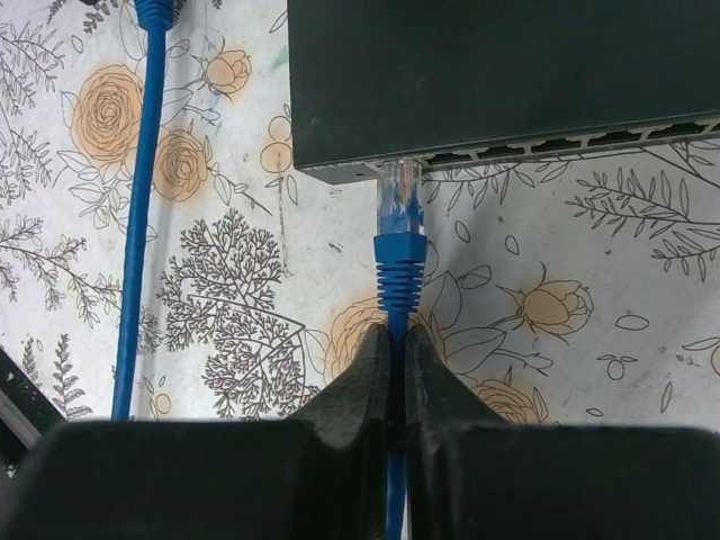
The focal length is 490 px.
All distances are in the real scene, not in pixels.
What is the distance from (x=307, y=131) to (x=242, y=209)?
0.050 m

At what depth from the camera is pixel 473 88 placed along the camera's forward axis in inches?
4.84

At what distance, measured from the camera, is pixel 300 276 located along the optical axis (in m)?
0.168

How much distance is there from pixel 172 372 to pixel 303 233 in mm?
75

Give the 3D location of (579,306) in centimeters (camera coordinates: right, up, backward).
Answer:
(6.3, -1.0, -13.4)

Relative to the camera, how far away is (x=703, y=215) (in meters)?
0.122

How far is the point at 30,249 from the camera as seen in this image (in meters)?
0.218

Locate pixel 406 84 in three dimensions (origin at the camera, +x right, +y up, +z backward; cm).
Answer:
(1.3, 4.9, -12.8)

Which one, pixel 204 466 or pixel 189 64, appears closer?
pixel 204 466

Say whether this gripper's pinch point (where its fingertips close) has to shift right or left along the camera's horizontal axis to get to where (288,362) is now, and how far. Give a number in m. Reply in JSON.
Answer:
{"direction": "left", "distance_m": 0.036}

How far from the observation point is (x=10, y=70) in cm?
22.5

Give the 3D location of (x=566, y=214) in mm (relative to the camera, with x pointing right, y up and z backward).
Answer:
(60, 16, -136)

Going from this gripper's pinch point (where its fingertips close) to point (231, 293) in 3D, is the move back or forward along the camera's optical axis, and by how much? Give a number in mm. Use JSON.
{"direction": "forward", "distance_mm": 30}

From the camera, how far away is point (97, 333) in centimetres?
20.3

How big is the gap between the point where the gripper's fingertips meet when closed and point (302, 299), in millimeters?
38

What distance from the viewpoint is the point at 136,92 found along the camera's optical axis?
19.8 cm

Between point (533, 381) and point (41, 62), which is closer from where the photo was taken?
point (533, 381)

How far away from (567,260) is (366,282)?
6.3 cm

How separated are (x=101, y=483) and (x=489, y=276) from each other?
12.5cm

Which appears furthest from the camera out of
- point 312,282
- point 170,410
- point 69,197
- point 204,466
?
point 69,197

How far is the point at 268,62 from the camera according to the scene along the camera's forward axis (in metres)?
0.175

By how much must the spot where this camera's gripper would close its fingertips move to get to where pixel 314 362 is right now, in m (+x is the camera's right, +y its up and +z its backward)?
(-0.027, -0.011, -0.017)

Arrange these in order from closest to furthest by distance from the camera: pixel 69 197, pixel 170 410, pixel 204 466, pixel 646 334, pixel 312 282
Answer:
pixel 204 466, pixel 646 334, pixel 312 282, pixel 170 410, pixel 69 197

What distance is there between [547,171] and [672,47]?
1.69 inches

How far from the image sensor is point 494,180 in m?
0.144

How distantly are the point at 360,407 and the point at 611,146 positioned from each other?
0.326ft

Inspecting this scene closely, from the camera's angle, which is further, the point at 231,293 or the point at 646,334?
the point at 231,293
